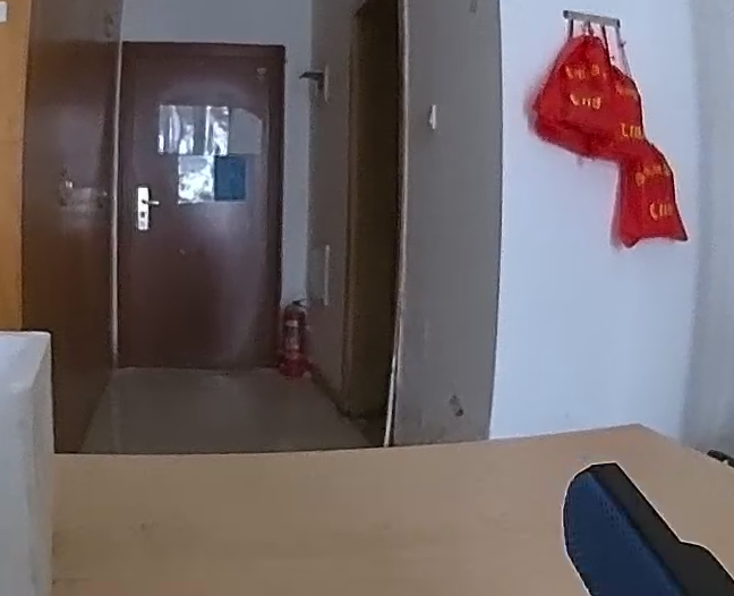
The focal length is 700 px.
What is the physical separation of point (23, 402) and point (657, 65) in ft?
6.858

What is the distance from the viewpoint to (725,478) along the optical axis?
0.654 meters

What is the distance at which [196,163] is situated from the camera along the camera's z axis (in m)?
4.132

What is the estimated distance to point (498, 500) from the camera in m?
0.621

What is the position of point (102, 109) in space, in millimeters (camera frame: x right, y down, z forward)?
(-1343, -969, 3304)

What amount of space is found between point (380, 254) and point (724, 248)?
1652 millimetres

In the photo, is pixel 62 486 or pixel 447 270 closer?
pixel 62 486

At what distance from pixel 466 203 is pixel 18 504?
73.54 inches

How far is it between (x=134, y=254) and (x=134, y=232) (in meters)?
0.133

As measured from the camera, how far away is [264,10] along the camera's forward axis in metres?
4.130

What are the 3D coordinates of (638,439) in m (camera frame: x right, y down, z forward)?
(0.333, 0.172, 0.795)

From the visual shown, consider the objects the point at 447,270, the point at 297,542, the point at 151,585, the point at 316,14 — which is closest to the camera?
the point at 151,585

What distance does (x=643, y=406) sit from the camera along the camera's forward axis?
81.41 inches

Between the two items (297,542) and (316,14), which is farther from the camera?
(316,14)

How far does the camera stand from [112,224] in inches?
156.07

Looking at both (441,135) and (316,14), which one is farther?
(316,14)

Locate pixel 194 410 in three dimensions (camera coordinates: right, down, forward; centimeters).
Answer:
(-84.4, 56.4, 334.8)

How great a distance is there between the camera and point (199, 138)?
4119 mm

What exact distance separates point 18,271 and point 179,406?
6.197 feet

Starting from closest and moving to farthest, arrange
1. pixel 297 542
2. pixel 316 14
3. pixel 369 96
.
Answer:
pixel 297 542
pixel 369 96
pixel 316 14

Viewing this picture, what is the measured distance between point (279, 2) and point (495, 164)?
9.366ft

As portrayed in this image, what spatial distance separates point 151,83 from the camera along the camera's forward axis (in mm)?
3996

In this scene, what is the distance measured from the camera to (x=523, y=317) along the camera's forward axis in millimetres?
1909
